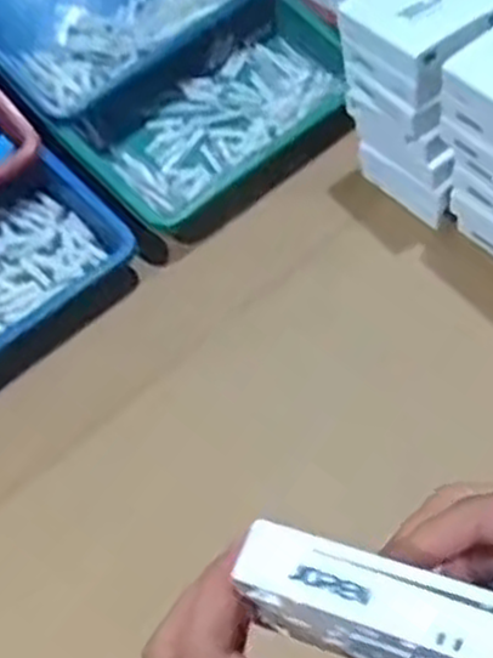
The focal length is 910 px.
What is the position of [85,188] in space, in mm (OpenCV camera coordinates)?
(-118, -103, 718)

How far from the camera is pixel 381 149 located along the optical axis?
2.307 ft

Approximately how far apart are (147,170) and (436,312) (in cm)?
25.9

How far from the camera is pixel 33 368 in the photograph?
2.235 feet

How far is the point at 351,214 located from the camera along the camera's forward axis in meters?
0.732

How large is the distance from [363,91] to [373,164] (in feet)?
0.219

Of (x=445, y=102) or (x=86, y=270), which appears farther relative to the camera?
(x=86, y=270)

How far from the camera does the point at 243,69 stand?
79.7 centimetres

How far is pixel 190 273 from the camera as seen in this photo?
2.316 ft

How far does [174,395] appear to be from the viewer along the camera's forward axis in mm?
659

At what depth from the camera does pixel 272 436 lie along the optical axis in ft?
2.118

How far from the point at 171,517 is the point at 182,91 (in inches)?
14.29

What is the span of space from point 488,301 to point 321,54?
0.272 metres

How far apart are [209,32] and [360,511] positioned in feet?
1.423

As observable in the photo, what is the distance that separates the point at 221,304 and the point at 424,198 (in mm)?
174

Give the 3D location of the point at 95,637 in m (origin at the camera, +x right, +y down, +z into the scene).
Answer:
(-0.094, 0.194, 0.575)

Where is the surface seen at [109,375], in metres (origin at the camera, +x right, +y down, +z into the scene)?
(-0.096, 0.034, 0.667)

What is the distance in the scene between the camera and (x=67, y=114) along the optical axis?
2.425 ft

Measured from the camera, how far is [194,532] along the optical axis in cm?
61.0
